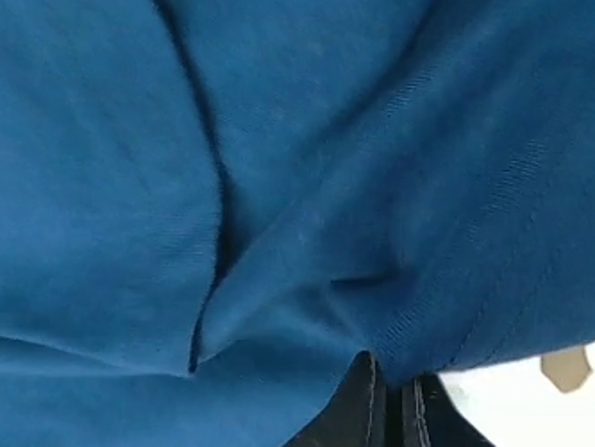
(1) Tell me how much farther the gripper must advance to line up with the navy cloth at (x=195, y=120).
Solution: 1.4in ahead.
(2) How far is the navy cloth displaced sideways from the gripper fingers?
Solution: Maybe 1.6in to the left.
